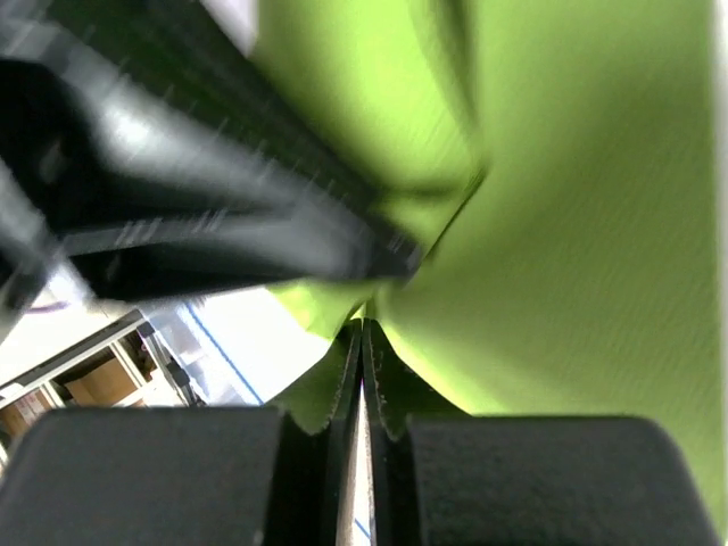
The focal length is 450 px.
Prompt: How far does the camera sit from the paper napkin at (x=569, y=228)?
Response: 88 millimetres

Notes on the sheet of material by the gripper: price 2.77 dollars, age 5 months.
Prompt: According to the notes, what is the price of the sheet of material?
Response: The price of the sheet of material is 2.77 dollars.

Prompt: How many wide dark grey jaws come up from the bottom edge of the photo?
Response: There are two wide dark grey jaws.

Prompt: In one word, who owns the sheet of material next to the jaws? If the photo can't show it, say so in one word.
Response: Unknown

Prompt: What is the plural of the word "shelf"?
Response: The plural of "shelf" is "shelves".

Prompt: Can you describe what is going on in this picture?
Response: A gripper with dark jaws is close up against a bright green sheet of soft-looking material, which is bunched near the jaw tips. A blurry black mechanical part reaches in from the upper left. Behind them are a white surface and some shelving with brown items on it.

